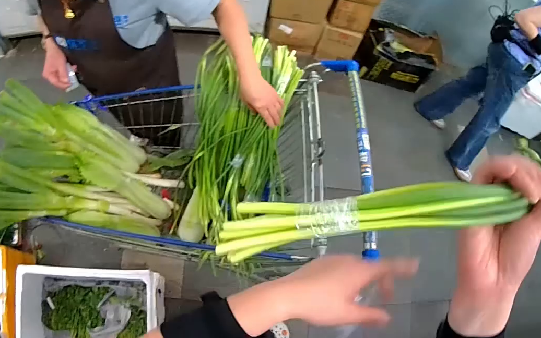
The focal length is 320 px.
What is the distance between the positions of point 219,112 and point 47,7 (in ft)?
1.69

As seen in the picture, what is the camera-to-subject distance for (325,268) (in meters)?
0.35

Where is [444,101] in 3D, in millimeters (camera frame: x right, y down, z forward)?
(1270, -498, 2053)

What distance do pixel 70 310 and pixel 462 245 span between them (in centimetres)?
145.4

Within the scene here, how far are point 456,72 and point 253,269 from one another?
252.4cm

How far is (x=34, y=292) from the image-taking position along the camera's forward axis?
0.99 m

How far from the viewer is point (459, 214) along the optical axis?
20.9 cm

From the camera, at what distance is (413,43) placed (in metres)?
2.20

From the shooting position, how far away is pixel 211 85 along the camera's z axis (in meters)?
0.80

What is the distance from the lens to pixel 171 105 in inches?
35.02

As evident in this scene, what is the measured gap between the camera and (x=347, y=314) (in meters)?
0.32

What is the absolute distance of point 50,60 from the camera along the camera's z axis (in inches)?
23.89

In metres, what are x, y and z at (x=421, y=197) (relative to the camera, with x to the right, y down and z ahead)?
(0.108, 0.018, 0.211)

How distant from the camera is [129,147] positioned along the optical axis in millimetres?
959

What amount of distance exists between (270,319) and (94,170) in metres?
0.67

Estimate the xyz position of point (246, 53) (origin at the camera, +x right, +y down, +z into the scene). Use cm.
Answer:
(-4.8, -26.5, 70.2)

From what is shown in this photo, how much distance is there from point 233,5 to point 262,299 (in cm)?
64.1
